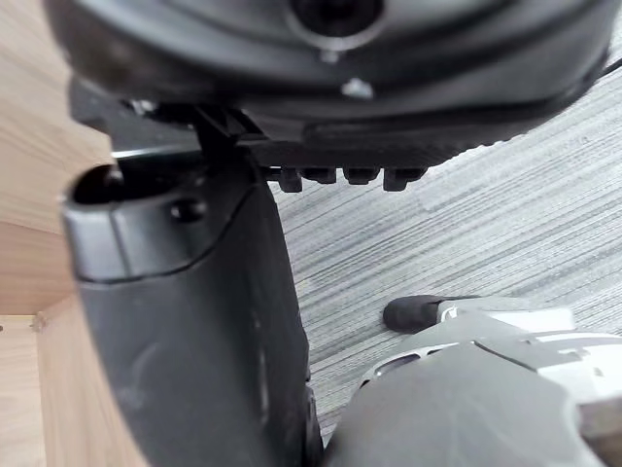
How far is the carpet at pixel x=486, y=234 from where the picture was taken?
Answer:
approx. 53.9 cm
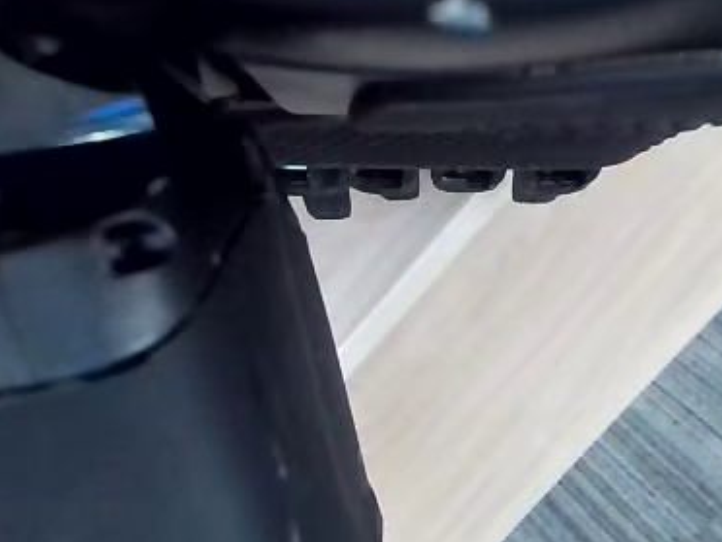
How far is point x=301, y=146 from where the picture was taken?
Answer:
approx. 7.6 cm
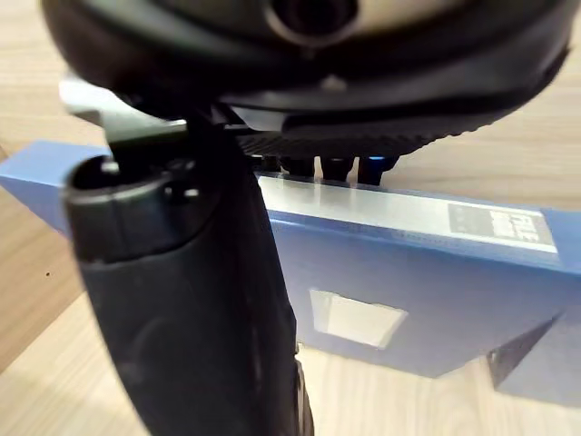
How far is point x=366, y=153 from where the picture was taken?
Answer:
approx. 8.7 cm
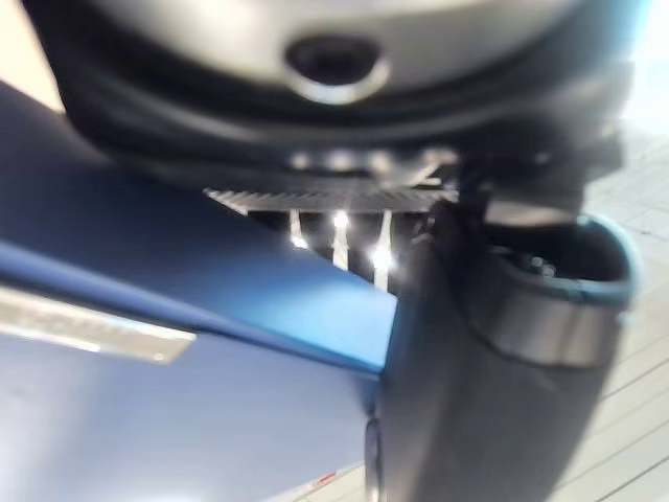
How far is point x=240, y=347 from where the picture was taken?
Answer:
approx. 6.4 cm
